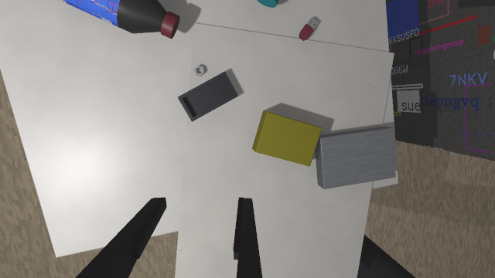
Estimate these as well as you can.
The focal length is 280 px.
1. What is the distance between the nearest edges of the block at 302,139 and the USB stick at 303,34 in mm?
113
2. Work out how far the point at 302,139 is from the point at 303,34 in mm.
151
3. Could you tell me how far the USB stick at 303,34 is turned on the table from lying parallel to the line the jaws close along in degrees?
53
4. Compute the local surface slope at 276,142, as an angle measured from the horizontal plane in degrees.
0
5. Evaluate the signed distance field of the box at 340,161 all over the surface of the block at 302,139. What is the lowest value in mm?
5
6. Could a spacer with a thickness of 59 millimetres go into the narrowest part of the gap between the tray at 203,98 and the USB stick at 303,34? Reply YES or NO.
YES.
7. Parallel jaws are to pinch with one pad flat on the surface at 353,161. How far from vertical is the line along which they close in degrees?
0
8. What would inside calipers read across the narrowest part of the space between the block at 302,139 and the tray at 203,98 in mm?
43
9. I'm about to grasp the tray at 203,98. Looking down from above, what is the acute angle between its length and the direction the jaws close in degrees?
28
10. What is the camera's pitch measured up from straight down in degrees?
12
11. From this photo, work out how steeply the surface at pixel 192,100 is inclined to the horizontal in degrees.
0
